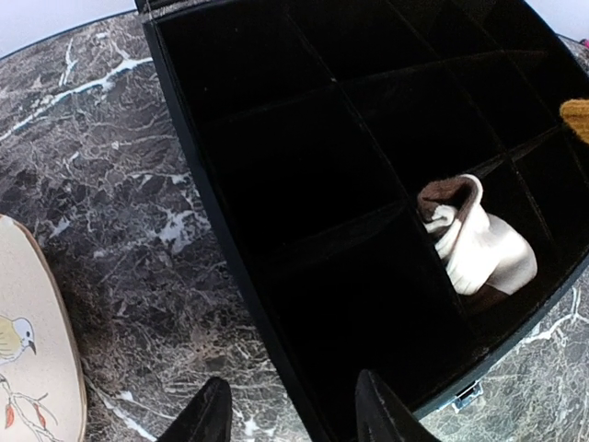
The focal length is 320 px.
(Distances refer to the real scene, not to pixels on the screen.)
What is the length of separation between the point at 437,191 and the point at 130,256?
183 mm

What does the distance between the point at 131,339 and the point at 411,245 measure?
170 millimetres

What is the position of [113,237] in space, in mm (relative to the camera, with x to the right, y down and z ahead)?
(-114, 10, 187)

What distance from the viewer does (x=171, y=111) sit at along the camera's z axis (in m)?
0.130

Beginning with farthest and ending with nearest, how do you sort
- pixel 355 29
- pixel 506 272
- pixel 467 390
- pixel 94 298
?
1. pixel 355 29
2. pixel 94 298
3. pixel 506 272
4. pixel 467 390

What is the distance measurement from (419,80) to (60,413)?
0.314 metres

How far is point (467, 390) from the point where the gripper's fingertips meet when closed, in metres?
0.075

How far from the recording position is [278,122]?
163mm

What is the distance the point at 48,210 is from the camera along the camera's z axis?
7.39 inches

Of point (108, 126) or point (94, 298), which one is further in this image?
point (108, 126)

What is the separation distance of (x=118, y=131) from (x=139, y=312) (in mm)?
134

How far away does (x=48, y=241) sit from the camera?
0.596 ft

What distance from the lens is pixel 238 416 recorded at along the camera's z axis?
0.529 ft

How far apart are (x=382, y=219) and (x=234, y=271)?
77 millimetres

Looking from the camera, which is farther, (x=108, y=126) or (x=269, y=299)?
(x=108, y=126)

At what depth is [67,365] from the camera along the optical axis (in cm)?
14.0

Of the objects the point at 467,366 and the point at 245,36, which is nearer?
the point at 467,366

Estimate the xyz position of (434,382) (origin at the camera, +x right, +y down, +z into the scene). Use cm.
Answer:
(6.0, 6.5, 10.8)

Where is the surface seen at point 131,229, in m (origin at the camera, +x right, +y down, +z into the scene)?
(-0.101, 0.005, 0.189)

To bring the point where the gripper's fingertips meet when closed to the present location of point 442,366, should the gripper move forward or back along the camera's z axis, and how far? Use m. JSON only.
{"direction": "forward", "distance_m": 0.025}

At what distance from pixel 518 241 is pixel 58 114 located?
35.3 cm

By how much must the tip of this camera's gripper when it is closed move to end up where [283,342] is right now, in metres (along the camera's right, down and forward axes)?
(-0.003, -0.009, 0.016)

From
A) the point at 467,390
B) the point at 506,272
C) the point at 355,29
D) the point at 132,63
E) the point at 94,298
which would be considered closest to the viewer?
the point at 467,390

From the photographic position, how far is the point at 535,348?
0.181 m

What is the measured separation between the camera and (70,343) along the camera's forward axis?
14.0cm

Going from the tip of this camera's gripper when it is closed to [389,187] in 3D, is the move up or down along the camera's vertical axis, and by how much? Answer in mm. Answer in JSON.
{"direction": "up", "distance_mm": 69}

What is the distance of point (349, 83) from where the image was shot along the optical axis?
16.6 cm
